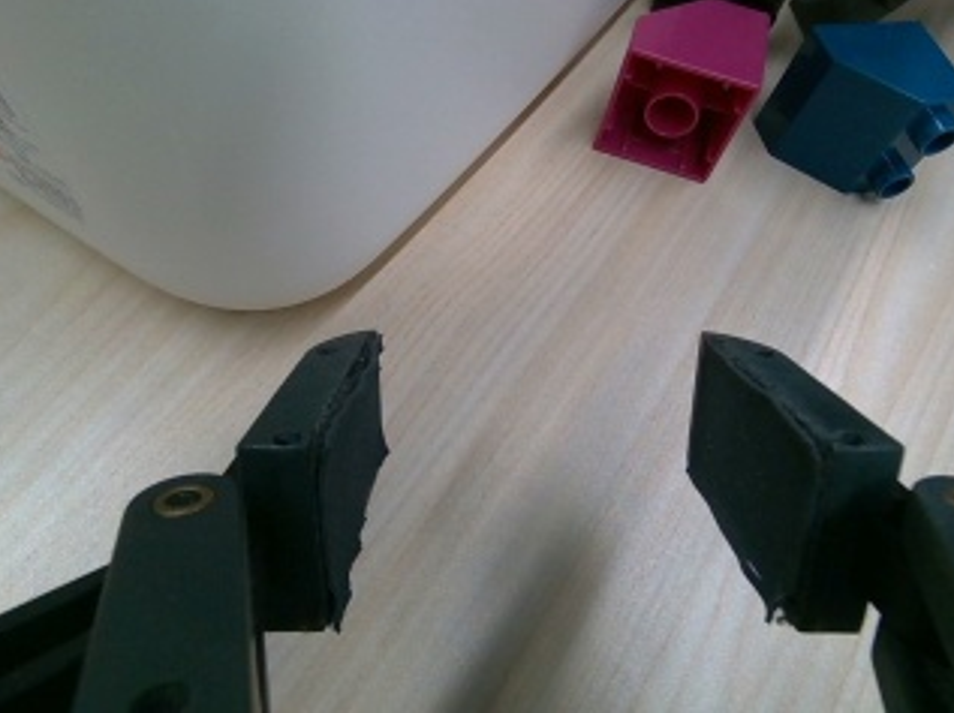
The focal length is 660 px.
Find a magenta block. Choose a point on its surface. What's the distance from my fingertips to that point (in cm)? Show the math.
Where the fingertips would meet: pixel (539, 395), depth ≈ 11.4 cm
Magenta block: pixel (690, 76), depth ≈ 15.2 cm
Ahead = object depth − fingertip depth = 15.2 − 11.4 = 3.8 cm
Right of the fingertips ≈ 3.9 cm
Down from the fingertips ≈ -7.2 cm
Straight-line distance = √(ahead² + right² + down²) = √(3.8² + 3.9² + (-7.2)²) = 9.0 cm
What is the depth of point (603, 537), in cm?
12.7
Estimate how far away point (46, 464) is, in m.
0.12
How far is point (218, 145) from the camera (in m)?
0.09
